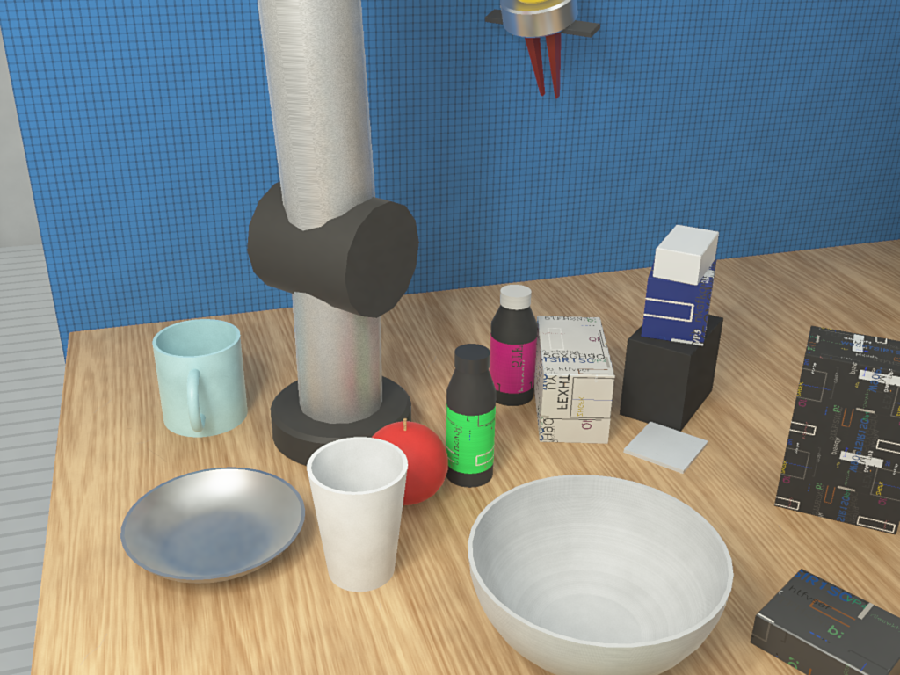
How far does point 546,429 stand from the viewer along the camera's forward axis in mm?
904

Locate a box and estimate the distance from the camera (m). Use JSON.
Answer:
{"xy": [845, 432], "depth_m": 0.773}

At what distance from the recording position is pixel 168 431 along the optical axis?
3.020ft

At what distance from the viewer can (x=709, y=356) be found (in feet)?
3.12

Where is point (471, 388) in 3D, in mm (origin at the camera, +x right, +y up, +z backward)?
(18, -42, -804)

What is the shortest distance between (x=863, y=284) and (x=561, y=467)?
607 millimetres

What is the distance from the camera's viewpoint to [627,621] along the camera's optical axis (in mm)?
696

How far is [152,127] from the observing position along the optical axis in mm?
1029

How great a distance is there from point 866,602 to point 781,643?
0.07m

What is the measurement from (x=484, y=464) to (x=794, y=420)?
0.26 metres

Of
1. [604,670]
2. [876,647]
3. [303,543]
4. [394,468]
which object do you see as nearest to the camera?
[604,670]

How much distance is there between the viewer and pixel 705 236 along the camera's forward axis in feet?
2.98

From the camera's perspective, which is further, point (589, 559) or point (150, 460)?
point (150, 460)

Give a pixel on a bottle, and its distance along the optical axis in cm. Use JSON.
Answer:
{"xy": [513, 347], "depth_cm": 93.9}

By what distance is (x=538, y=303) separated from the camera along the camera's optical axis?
1.19m

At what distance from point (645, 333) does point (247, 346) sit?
0.44m

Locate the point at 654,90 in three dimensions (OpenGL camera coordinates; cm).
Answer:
(25.1, 30.2, -118.1)

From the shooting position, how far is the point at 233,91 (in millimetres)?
1037

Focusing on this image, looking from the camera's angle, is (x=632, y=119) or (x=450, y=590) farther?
(x=632, y=119)
